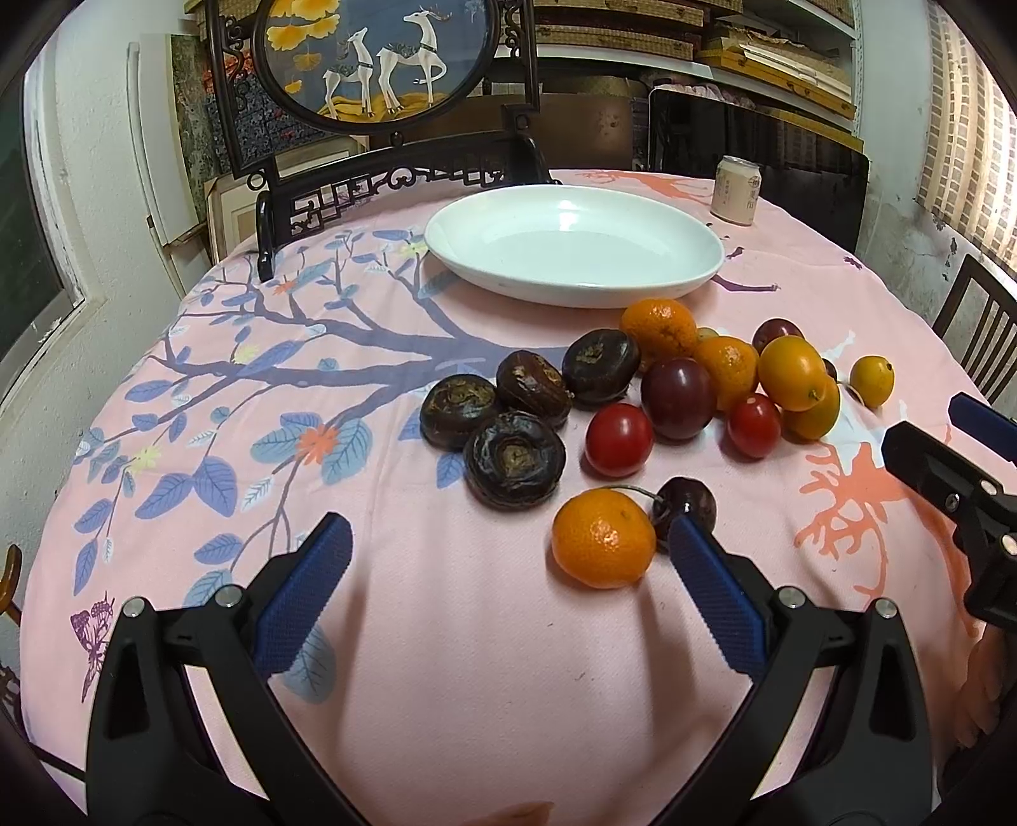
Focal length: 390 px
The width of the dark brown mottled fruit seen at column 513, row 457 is 4.2 centimetres.
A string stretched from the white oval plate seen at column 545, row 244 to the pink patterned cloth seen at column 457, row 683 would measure 34.1 centimetres.
